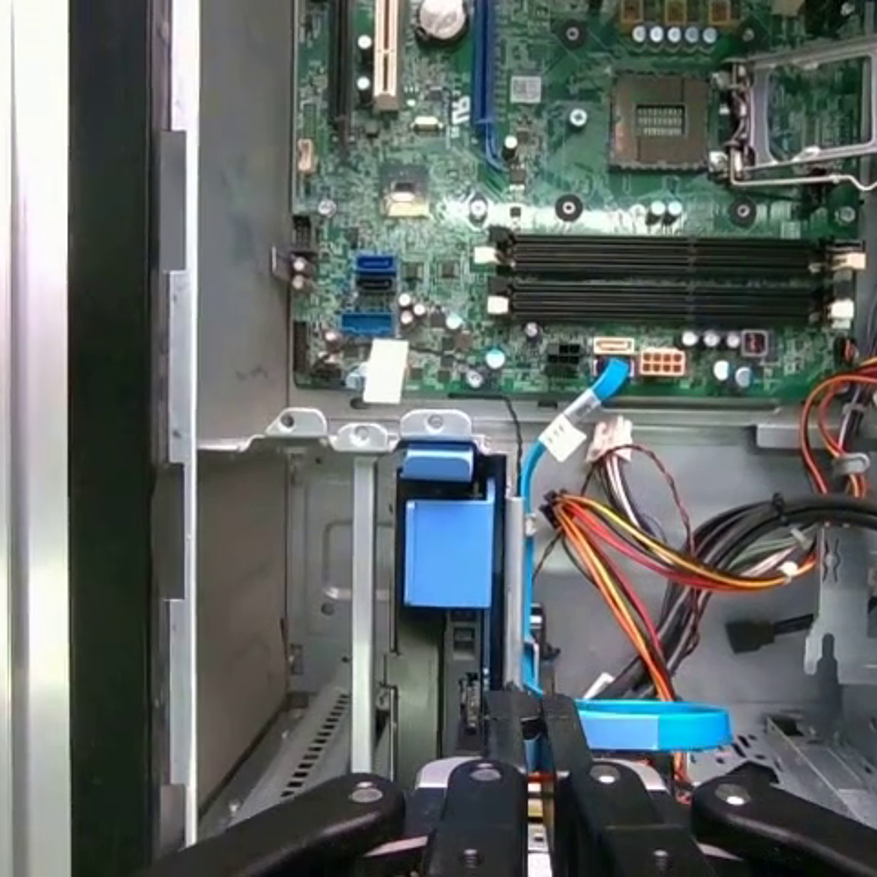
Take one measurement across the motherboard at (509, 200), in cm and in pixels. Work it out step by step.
True span ≈ 24.9 cm
Opposite edges: (291, 200), (859, 200)
Span in pixels = 859 − 291 = 568 px
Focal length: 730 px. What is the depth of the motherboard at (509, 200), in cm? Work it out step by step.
Distance = focal length × true span ÷ span in pixels = 730 × 24.9 ÷ 568 = 32.0 cm
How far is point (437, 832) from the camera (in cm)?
9.4
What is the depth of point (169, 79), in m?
0.166
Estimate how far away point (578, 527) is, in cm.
28.2
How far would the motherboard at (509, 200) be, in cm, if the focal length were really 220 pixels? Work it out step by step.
Distance = focal length × true span ÷ span in pixels = 220 × 24.9 ÷ 568 = 9.6 cm
